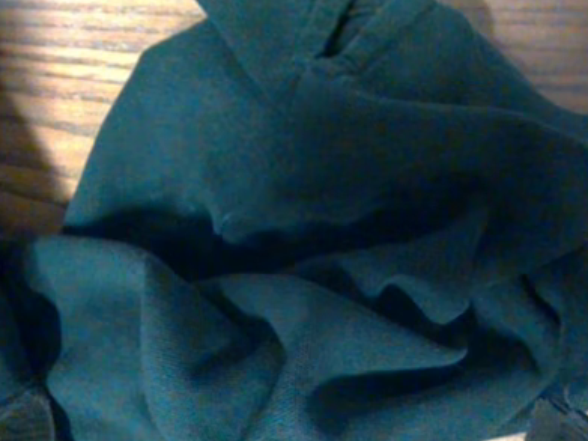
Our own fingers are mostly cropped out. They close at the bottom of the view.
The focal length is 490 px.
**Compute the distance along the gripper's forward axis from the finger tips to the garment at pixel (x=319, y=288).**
I'd say 50mm.

